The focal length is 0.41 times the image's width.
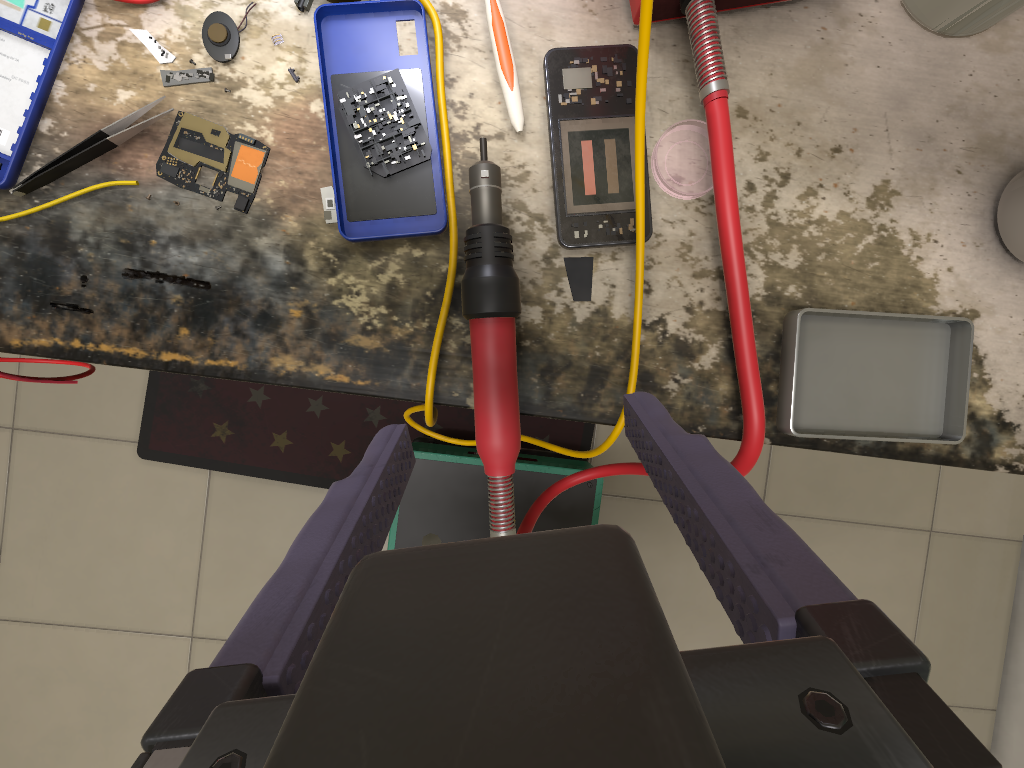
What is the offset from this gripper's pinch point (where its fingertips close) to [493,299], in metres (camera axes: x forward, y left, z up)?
(0.107, 0.013, 0.070)

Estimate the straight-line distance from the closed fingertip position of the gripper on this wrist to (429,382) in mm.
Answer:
149

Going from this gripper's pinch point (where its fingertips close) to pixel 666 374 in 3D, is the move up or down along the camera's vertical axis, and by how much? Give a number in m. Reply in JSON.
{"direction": "up", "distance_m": 0.024}

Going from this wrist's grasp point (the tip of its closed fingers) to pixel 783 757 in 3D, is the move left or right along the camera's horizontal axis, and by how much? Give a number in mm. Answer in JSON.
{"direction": "right", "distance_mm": 25}

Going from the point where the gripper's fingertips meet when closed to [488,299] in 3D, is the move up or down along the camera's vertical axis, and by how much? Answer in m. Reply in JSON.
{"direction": "up", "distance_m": 0.070}

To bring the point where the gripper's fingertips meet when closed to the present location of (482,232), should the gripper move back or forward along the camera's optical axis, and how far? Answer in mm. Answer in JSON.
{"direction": "forward", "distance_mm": 108}

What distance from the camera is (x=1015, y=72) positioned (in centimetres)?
32.7

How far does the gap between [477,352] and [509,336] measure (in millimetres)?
23

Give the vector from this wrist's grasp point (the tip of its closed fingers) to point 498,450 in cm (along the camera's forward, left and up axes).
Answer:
(12.0, 1.1, -2.7)

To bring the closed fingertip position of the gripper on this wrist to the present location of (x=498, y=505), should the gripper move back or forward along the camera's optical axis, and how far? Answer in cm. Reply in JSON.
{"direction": "forward", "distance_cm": 13.2}

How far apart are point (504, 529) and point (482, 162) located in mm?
240

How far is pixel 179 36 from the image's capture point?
0.299 metres

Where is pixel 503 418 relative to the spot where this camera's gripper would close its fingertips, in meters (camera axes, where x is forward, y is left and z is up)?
(0.119, 0.007, -0.005)

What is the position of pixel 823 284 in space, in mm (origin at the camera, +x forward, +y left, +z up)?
(325, -229, 73)

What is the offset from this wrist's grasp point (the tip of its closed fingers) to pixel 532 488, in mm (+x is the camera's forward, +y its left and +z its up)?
(675, -37, -183)

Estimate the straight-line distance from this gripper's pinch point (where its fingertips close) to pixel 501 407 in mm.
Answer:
118

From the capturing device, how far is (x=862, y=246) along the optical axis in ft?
1.067

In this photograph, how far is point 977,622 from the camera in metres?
1.154

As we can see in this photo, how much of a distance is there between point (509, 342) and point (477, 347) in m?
0.021

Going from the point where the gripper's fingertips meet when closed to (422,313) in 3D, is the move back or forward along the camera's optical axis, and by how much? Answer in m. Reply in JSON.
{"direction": "forward", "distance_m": 0.144}
